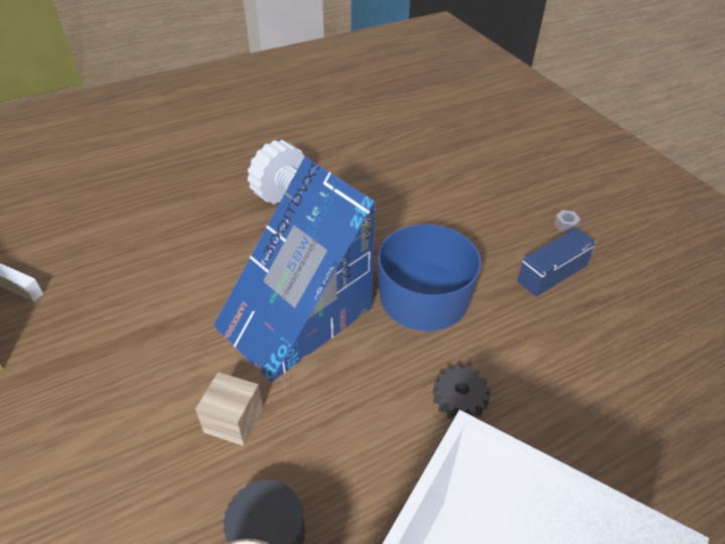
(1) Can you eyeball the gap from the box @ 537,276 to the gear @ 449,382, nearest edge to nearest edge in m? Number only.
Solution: 0.085
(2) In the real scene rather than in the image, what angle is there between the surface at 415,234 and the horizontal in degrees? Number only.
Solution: 89
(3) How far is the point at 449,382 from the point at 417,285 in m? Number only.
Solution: 0.085
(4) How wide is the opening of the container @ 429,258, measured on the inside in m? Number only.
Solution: 0.064
